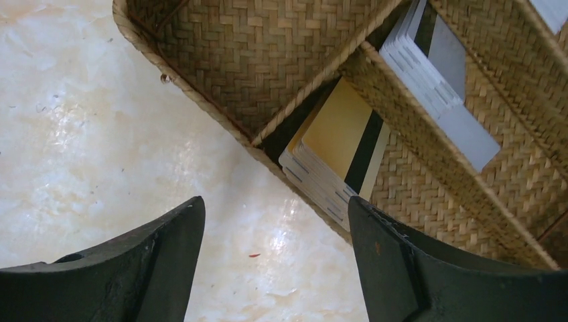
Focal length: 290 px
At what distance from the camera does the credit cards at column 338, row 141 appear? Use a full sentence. The credit cards at column 338, row 141 appear at a camera distance of 184 mm.
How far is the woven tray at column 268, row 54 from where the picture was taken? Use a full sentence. Looking through the camera, the woven tray at column 268, row 54 is about 207 mm away.
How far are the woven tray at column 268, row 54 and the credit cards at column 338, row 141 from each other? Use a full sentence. Measured point to point, the woven tray at column 268, row 54 and the credit cards at column 338, row 141 are 82 mm apart.
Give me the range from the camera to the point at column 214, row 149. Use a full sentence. The camera is separated from the point at column 214, row 149 by 218 mm.
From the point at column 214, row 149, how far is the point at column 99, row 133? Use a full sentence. As the crow flies, the point at column 214, row 149 to the point at column 99, row 133 is 82 mm.
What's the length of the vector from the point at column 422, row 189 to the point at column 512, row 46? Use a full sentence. The point at column 422, row 189 and the point at column 512, row 46 sit about 114 mm from each other.
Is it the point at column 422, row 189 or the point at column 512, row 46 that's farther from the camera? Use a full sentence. Ranking the point at column 422, row 189 and the point at column 512, row 46 by depth, the farther comes out as the point at column 422, row 189.
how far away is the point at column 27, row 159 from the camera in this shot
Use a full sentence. Seen from the camera, the point at column 27, row 159 lies at a depth of 203 mm.
